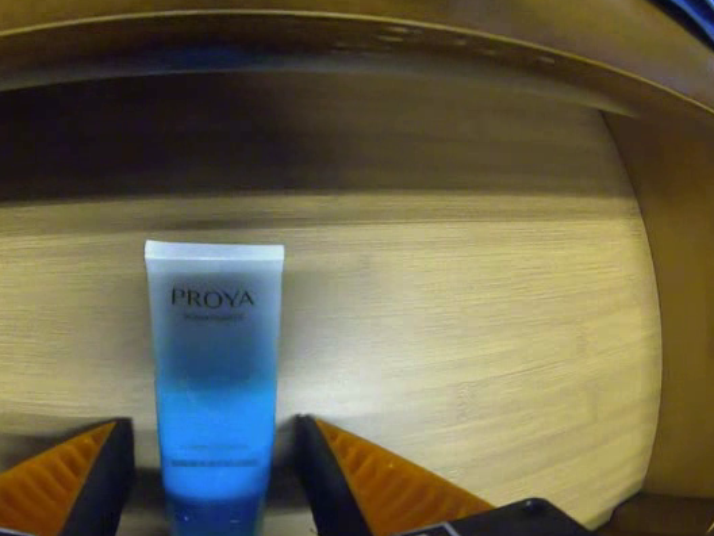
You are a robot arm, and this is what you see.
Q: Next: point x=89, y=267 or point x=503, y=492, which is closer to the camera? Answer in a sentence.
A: Point x=89, y=267 is closest.
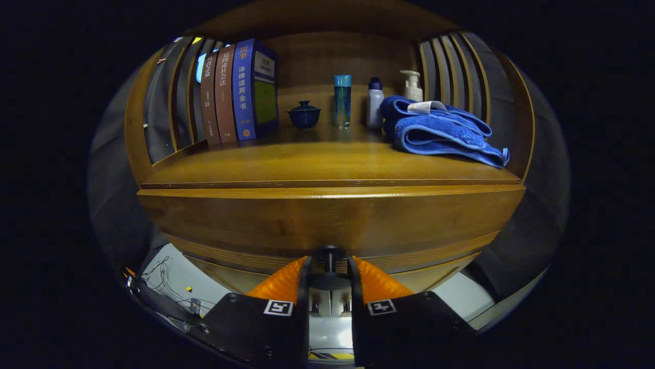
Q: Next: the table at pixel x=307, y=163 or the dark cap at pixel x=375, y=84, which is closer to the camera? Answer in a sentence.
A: The table is closest.
